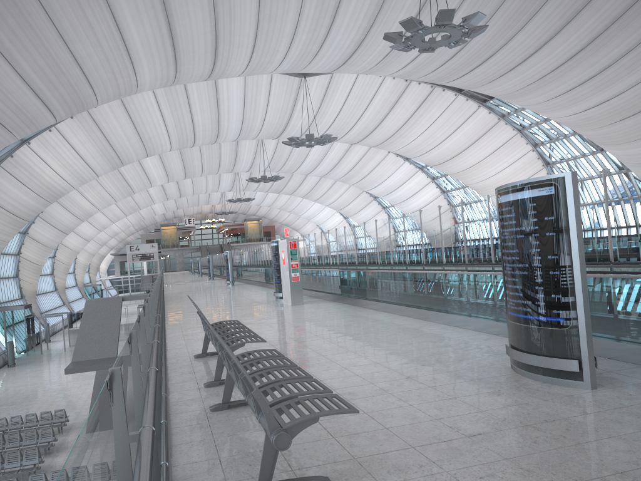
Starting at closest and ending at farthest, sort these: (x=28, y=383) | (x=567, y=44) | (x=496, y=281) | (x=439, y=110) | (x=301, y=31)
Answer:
(x=496, y=281) < (x=301, y=31) < (x=567, y=44) < (x=28, y=383) < (x=439, y=110)

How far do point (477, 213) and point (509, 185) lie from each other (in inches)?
228

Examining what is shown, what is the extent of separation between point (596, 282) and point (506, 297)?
1.19 meters

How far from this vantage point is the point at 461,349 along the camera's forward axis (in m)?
7.02

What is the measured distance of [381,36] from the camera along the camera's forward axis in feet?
92.9

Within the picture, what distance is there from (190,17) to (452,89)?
25.3 meters

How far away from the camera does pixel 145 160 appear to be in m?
56.8

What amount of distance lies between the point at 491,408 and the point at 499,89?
1341 inches

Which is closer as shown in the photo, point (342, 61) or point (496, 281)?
point (496, 281)

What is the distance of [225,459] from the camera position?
3.80 meters

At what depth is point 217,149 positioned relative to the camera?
5906 cm

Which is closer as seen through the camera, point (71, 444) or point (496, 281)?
point (496, 281)

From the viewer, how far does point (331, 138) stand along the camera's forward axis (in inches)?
1549

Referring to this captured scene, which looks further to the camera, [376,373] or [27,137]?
[27,137]

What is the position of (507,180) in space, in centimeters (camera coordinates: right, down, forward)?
(1717, -549, 5100)

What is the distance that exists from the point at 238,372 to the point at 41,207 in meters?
44.1

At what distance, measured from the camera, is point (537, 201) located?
5032 millimetres

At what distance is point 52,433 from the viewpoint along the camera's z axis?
19943mm

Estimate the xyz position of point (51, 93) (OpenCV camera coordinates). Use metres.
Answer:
(-11.85, -6.48, 24.40)

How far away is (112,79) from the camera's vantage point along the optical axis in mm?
25941

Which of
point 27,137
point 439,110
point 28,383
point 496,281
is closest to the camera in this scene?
point 496,281

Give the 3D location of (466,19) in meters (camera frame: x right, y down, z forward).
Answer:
(5.27, -8.00, 20.12)

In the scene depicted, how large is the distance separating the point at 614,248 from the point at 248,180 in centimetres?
5057
